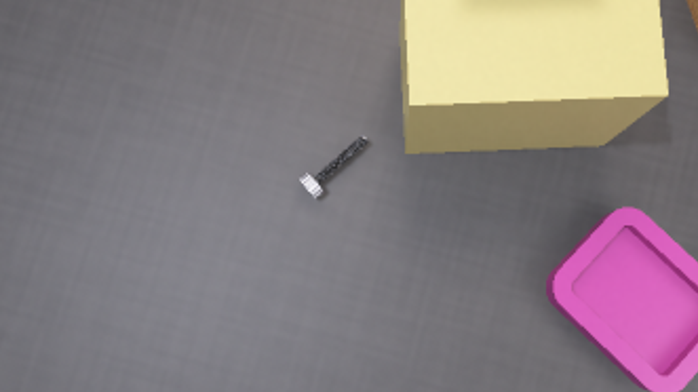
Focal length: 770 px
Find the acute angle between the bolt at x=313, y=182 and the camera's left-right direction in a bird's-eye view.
~41°

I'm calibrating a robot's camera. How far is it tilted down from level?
~81°

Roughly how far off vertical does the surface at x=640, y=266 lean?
~90°

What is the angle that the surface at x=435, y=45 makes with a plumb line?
~90°

